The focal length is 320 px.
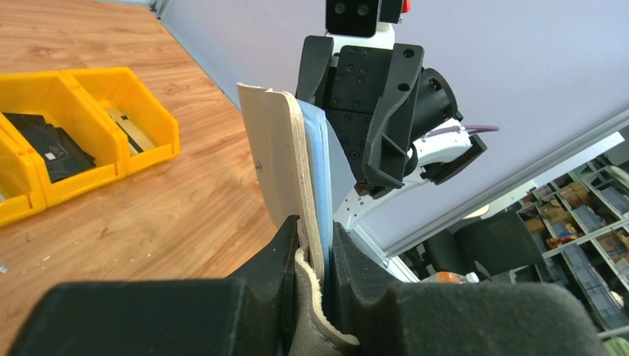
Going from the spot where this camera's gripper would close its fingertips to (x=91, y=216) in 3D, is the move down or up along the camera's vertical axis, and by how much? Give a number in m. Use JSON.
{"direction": "down", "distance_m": 0.034}

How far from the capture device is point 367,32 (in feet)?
0.821

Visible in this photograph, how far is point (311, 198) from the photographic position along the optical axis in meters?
0.112

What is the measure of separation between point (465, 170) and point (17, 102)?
0.908 metres

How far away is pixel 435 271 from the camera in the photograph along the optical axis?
2542 millimetres

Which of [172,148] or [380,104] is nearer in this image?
[380,104]

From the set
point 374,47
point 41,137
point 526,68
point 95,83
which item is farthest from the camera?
point 526,68

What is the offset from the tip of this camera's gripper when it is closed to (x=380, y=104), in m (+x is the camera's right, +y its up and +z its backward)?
(0.038, 0.066, -0.050)

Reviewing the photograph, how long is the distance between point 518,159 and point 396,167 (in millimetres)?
719

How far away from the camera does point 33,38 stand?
0.578 metres

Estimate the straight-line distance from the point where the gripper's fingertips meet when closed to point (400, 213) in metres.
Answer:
0.835

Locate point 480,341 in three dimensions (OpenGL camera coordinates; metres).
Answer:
(0.015, -0.015, -0.030)

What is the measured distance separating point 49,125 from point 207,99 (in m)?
0.388

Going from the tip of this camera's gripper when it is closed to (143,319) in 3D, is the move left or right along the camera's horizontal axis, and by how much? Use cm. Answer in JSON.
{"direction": "left", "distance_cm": 1.7}

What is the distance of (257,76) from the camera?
932 mm

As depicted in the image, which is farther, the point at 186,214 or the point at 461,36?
the point at 461,36

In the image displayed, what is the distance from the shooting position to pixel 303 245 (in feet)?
0.370

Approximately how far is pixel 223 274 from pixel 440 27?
0.709 metres

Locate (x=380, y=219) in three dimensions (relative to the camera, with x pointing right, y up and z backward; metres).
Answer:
(0.183, -0.118, -0.979)

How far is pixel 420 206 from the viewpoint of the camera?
3.008ft

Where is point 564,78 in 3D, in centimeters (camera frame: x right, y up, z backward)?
(53.5, 22.6, -69.4)

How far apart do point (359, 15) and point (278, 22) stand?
27.24 inches

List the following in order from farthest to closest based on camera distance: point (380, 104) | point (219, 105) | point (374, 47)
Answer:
point (219, 105) → point (374, 47) → point (380, 104)

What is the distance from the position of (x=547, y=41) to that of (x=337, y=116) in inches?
27.60

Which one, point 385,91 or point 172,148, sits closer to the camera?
point 385,91

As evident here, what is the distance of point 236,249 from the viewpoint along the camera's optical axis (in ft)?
2.040

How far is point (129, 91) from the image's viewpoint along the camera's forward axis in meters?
0.591
